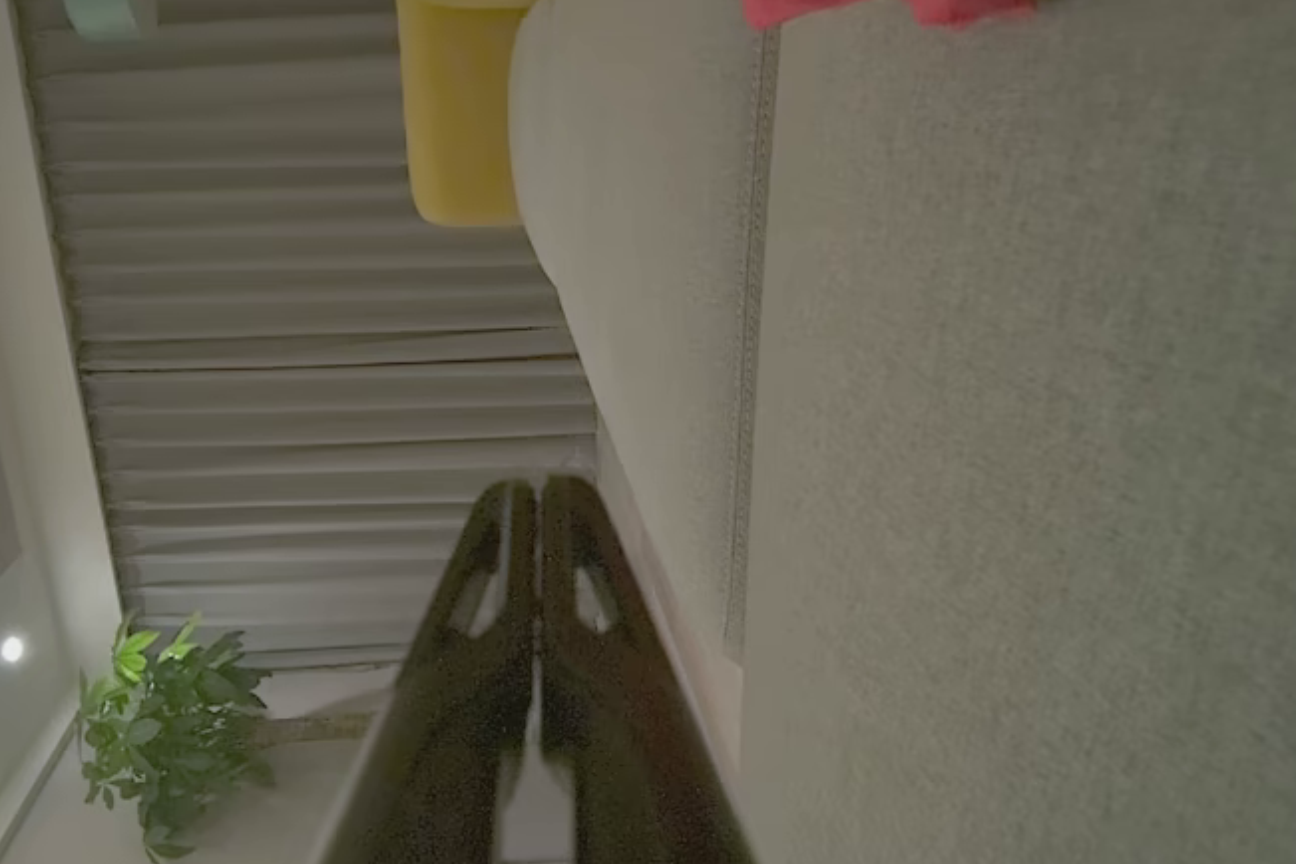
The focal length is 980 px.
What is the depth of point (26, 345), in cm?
369.7
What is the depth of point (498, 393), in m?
3.912
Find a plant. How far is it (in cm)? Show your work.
Position in the image: (170, 713)
Edges: (167, 644), (186, 854)
Size in the image = √((186 − 167)² + (854 − 644)²) = 211 px
Physical size ≈ 71.1 cm
Depth = focal length × physical size ÷ size in the image = 980 × 71.1 ÷ 211 = 330.2 cm
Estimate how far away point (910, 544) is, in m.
0.240
